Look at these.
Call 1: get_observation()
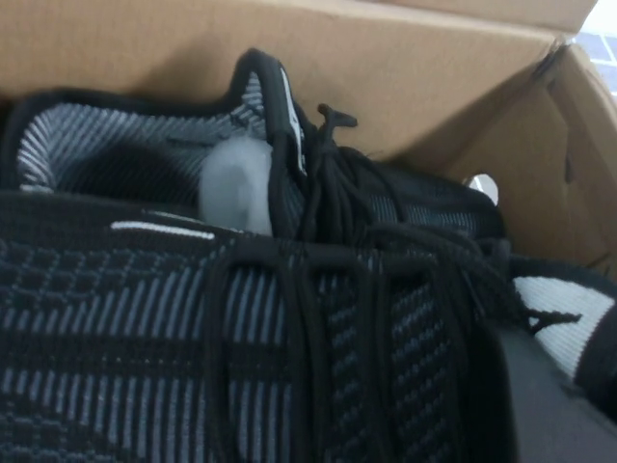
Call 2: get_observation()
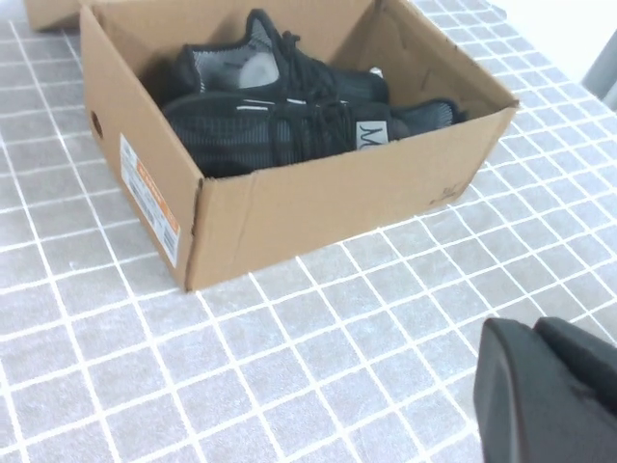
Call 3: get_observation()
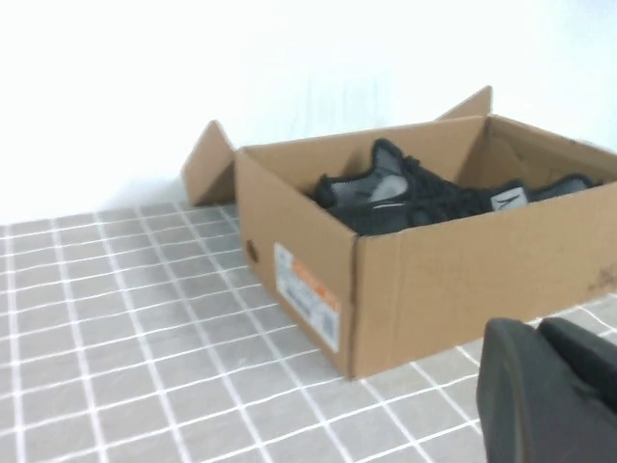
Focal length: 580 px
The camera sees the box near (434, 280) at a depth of 423 mm.
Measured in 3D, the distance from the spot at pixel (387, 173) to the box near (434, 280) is 184 mm.
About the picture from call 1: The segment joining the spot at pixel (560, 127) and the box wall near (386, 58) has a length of 100 mm.
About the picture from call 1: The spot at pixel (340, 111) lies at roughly 280 mm from the camera.
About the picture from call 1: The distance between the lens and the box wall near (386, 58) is 261 mm.
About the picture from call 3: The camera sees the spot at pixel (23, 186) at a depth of 633 mm.
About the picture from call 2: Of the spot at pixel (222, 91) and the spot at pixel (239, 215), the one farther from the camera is the spot at pixel (222, 91).
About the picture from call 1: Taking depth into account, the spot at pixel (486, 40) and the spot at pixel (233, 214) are 153 mm apart.
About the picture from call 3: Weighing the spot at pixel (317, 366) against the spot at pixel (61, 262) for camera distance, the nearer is the spot at pixel (317, 366).
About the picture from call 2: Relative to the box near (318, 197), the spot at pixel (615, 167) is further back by 275 mm.
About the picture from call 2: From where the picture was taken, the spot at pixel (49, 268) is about 425 mm away.
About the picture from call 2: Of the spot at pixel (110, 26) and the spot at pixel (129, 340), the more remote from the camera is the spot at pixel (110, 26).
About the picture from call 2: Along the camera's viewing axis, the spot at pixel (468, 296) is 507 mm out.
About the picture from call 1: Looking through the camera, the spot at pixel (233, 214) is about 205 mm away.
